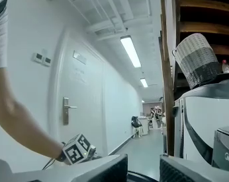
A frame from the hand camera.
Looking at this photo, is the spot at (72, 109) or the spot at (138, 29) farther from where the picture was taken? -> spot at (138, 29)
Checking: how far is the spot at (72, 109) from the spot at (138, 29) (metres)? No need to be exact. Digits only. -> 1.9
What's the distance from my viewpoint to the spot at (141, 96) (metres)? No need to be exact. Digits only. -> 4.0
Figure out whether the spot at (96, 101) or the spot at (157, 53) is nearer the camera. -> spot at (96, 101)
I'd like to know the distance between the spot at (141, 96) and the spot at (87, 79). [metres] No need to be exact. Digits only. -> 2.8
Along the viewing direction, how far away is the spot at (94, 95) (metres)? No need to be exact. Digits only. -> 1.9
